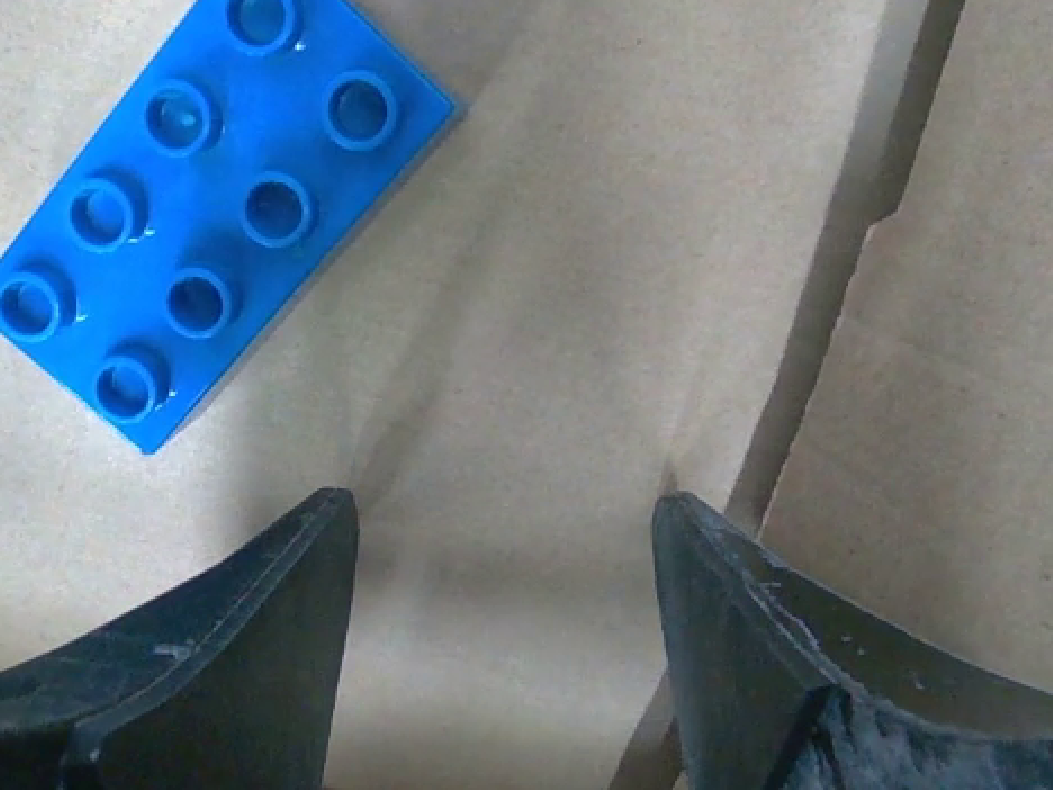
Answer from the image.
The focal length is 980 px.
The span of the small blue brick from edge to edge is 3.3cm.
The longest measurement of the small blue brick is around 6.6cm.
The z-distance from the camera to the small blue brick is 12.8cm.
